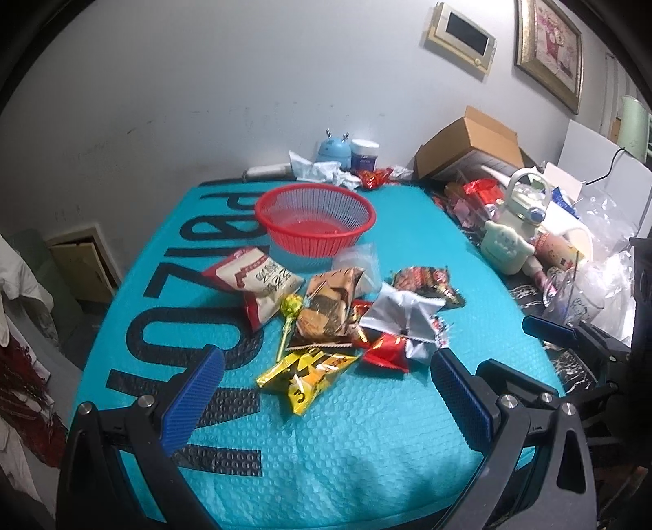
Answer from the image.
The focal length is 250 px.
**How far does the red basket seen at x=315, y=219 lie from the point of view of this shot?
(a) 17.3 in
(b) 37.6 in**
(a) 17.3 in

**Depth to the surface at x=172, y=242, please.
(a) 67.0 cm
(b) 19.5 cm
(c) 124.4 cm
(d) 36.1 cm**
(d) 36.1 cm

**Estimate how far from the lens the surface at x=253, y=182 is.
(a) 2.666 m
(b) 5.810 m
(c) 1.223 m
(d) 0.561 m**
(d) 0.561 m

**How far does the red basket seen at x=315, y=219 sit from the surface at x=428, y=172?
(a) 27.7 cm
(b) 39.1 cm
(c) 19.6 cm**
(b) 39.1 cm

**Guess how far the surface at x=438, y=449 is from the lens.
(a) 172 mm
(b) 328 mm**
(a) 172 mm

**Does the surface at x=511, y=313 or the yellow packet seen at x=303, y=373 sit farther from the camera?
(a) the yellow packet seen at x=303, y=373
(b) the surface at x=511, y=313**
(b) the surface at x=511, y=313

